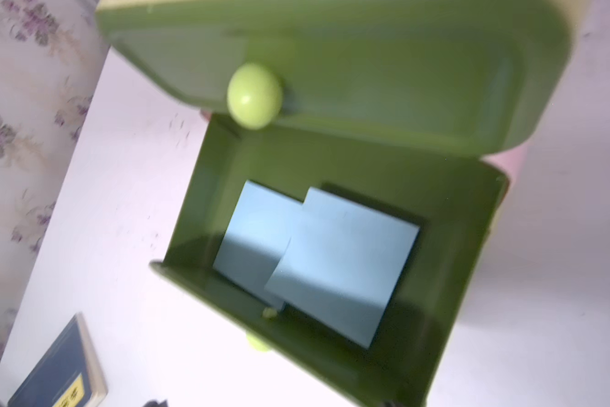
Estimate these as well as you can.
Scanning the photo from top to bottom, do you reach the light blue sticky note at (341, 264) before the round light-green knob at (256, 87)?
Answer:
no
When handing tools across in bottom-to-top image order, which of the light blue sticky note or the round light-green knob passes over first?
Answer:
the light blue sticky note
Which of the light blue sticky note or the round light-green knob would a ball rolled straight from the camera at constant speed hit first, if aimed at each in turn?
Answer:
the round light-green knob
